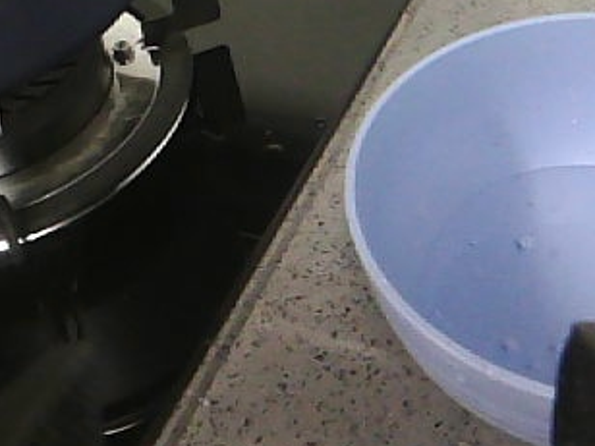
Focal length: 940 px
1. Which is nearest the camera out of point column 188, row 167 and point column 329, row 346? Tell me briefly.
Point column 329, row 346 is nearer.
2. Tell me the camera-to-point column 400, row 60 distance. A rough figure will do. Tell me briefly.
Its depth is about 0.41 m.
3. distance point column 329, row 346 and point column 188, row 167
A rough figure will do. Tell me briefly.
They're about 0.10 m apart.
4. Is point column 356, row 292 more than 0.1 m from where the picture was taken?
yes
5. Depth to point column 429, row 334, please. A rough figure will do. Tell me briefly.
Maybe 0.23 m.
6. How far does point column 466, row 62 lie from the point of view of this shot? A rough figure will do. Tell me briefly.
Roughly 0.30 m from the viewpoint.
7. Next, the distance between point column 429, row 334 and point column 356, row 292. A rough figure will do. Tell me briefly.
Around 0.11 m, point to point.
